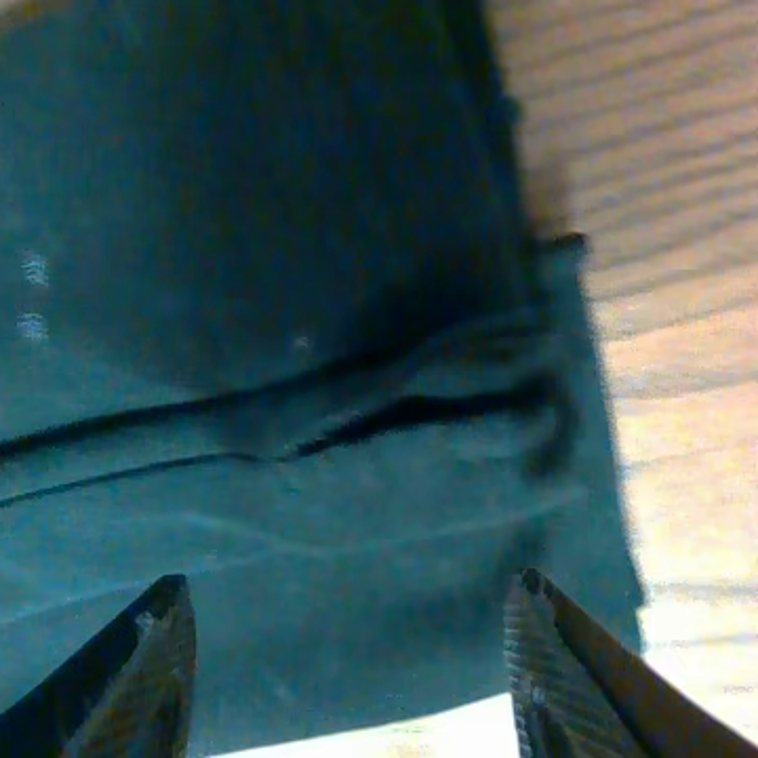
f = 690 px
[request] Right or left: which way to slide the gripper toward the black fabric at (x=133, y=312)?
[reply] left
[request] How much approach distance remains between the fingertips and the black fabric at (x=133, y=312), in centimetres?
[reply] 5.2 cm
